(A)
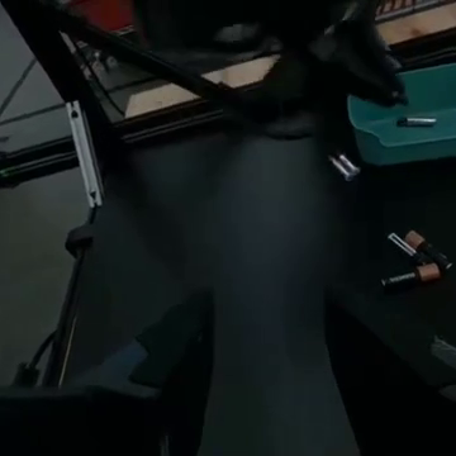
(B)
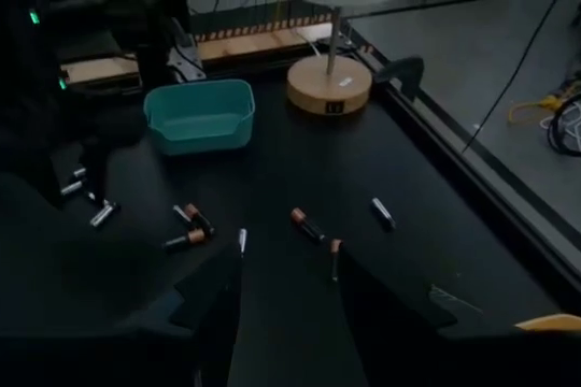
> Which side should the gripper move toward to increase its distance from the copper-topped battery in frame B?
Right.
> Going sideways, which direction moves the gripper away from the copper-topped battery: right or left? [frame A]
Left.
